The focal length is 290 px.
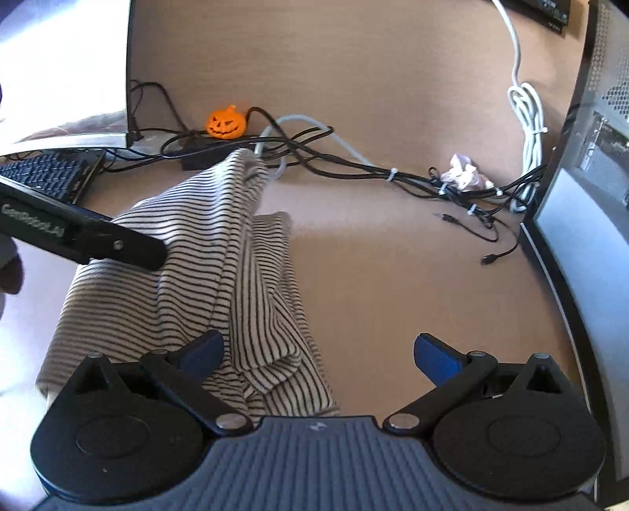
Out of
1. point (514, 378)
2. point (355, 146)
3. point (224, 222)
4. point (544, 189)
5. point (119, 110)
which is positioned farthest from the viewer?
point (355, 146)

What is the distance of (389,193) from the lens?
0.363m

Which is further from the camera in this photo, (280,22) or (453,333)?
(280,22)

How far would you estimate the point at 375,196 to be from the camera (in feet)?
1.162

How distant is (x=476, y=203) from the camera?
13.83 inches

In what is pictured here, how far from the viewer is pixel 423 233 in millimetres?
311

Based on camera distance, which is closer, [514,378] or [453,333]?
[514,378]

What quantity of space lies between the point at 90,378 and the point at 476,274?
0.314 meters

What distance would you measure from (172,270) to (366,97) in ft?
1.073

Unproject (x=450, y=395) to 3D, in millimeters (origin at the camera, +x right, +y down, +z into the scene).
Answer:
(33, 32, 62)

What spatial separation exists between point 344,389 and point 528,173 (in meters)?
0.366

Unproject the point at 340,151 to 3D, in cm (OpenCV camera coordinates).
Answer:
(3.0, -15.1, 36.7)

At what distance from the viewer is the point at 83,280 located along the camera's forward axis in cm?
12.4

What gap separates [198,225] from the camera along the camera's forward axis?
16.1cm

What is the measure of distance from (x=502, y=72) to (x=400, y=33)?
0.463 ft

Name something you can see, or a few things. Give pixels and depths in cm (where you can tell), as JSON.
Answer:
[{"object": "black cables", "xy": [334, 161]}, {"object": "wooden desk", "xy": [393, 275], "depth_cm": 26.1}, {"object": "orange pumpkin", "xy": [226, 123], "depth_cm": 35.6}, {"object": "computer case", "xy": [582, 244]}, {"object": "striped garment", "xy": [220, 275], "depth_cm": 15.1}]

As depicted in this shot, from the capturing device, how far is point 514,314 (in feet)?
0.783

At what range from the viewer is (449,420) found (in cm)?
5.3
